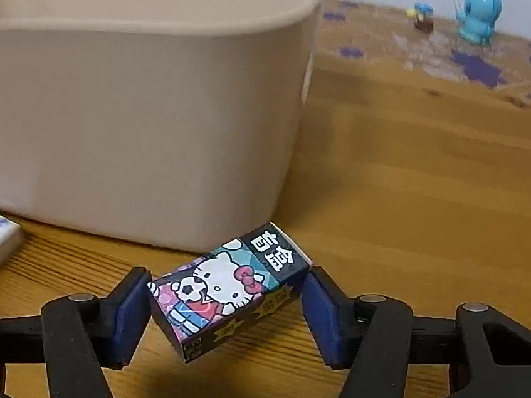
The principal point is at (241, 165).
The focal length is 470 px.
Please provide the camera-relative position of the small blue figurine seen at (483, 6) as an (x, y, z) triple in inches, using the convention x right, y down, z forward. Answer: (11.0, -7.1, 17.3)
